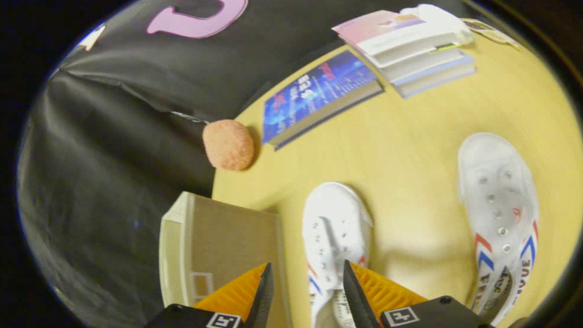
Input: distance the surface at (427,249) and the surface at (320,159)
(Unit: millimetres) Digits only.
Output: 230
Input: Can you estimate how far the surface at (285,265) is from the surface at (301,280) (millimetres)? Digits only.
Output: 45
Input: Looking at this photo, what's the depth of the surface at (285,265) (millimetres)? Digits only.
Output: 289
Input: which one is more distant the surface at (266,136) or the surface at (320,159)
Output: surface at (266,136)
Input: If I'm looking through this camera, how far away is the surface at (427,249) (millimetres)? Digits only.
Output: 156
